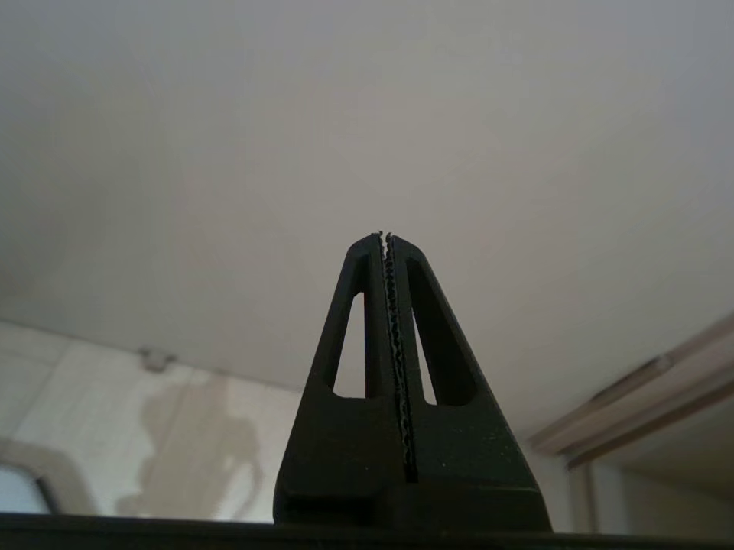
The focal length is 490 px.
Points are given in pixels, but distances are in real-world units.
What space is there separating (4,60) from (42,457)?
51.6 cm

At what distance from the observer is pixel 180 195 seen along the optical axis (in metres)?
0.465

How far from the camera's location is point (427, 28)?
0.319 meters

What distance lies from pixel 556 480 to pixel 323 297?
0.530m

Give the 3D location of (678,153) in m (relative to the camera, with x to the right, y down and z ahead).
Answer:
(0.224, -0.088, 0.368)

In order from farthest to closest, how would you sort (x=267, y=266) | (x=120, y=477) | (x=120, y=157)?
(x=120, y=477) > (x=267, y=266) > (x=120, y=157)

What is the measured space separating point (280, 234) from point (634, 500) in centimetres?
68.4

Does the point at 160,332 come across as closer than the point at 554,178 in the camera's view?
No

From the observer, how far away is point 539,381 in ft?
2.130

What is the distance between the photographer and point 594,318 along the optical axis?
20.78 inches

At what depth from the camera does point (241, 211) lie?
1.547ft

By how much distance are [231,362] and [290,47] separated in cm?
50.1

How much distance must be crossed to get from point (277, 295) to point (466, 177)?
0.268 metres

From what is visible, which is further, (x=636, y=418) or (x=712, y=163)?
(x=636, y=418)

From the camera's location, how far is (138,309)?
0.638m

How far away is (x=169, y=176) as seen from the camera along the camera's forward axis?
447 mm

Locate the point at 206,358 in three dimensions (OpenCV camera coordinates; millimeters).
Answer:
(-242, 125, 723)

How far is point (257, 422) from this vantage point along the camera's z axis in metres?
0.721

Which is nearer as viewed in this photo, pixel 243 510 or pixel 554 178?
pixel 554 178

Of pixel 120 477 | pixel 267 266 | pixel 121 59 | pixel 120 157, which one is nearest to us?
pixel 121 59

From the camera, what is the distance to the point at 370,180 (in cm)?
42.3

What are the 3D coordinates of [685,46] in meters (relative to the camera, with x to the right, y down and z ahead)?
(0.194, -0.140, 0.311)

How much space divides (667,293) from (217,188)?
0.437 meters
